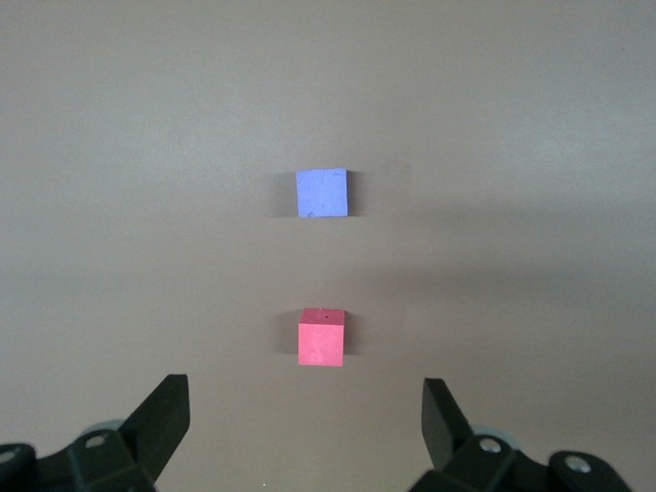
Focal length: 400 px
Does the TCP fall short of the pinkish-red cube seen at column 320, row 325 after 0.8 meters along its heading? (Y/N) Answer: N
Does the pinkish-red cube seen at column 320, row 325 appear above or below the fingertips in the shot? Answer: above
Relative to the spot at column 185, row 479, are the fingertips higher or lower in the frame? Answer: higher
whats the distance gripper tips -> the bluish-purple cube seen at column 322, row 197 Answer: approx. 35.3 centimeters
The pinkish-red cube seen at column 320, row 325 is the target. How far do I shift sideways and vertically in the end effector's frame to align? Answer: 0.5 centimeters left, 6.9 centimeters down
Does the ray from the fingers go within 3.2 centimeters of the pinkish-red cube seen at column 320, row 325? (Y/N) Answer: N
